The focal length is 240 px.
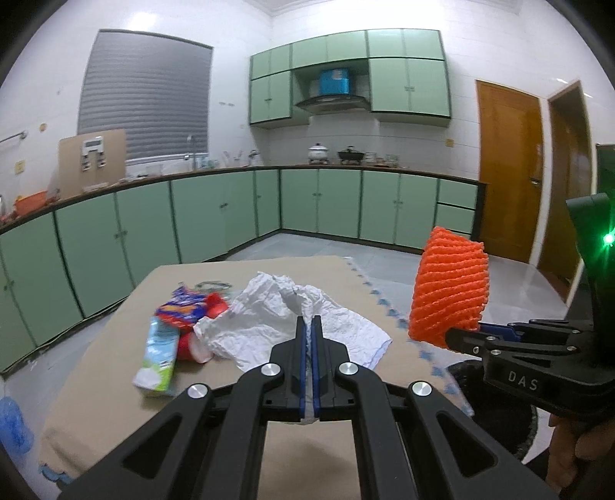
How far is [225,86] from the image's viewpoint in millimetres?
2010

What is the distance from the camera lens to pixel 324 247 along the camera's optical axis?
2.255 metres

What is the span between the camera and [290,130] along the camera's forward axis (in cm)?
273.4

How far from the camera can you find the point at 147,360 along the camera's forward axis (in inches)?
8.77

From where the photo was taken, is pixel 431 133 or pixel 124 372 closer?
pixel 124 372

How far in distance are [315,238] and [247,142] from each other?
147.5 centimetres

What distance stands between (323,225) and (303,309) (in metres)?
2.331

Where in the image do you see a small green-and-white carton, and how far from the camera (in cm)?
(157,353), 23.5 cm

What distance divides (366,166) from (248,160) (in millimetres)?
1457

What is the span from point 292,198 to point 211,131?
1180 millimetres

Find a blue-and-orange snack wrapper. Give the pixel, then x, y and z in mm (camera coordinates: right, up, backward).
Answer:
[184,307], at (-173, -64, -293)

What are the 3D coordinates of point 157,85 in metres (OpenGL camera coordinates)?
(-1.373, 1.597, -1.342)

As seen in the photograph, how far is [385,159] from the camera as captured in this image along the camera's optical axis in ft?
6.754

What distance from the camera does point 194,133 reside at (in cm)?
190.4

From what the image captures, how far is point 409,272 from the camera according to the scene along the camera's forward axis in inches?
67.42

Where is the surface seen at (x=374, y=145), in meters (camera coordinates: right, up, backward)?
(0.741, 1.301, -2.343)

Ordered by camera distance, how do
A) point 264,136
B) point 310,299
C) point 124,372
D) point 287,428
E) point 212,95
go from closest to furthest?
point 310,299 < point 287,428 < point 124,372 < point 212,95 < point 264,136

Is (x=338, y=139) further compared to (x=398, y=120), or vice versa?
(x=338, y=139)

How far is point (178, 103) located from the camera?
5.312ft
